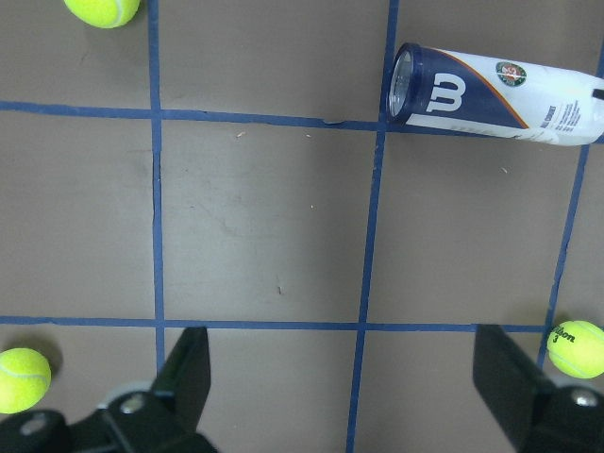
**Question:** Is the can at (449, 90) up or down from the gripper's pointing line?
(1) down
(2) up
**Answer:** 2

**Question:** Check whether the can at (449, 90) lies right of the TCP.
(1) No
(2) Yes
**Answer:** 2

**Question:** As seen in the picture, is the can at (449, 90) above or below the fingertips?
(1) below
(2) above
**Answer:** 2

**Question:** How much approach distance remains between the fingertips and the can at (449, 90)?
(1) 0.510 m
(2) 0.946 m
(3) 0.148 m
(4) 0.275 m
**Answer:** 4

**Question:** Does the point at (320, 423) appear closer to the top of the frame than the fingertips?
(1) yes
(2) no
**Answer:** 2

